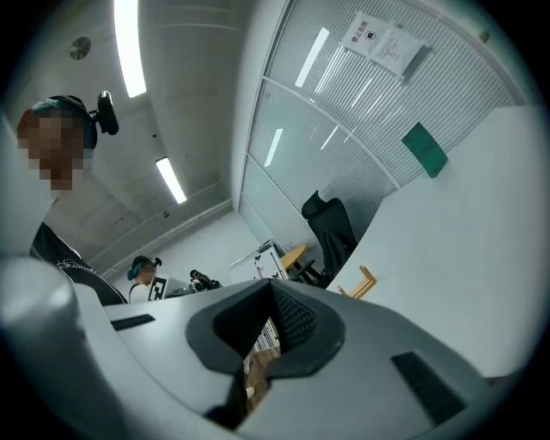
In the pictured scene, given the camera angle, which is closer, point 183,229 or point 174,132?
point 174,132

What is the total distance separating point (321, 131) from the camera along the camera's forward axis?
3.126ft

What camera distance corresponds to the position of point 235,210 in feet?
12.669

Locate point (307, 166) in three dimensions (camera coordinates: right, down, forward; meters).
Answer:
(0.346, -0.511, 1.273)

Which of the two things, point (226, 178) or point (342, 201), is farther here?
point (226, 178)

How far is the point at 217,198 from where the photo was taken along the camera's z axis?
3.839m

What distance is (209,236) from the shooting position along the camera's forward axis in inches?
135.76

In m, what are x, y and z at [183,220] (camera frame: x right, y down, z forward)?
(-2.723, 0.142, 3.476)

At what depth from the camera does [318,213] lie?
3.871 feet

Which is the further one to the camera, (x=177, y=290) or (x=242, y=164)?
(x=242, y=164)

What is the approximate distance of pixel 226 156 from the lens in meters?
2.531

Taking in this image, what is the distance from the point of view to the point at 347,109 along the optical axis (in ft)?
2.297

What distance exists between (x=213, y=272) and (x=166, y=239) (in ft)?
5.074

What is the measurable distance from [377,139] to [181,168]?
3537 mm

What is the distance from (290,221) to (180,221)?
3361 millimetres

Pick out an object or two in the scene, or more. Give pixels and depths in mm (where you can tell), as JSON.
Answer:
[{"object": "green block", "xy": [424, 149]}, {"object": "empty holder", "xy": [362, 285], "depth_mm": 313}]

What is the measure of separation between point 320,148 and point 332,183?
34.1 centimetres

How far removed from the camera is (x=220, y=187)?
11.420 feet
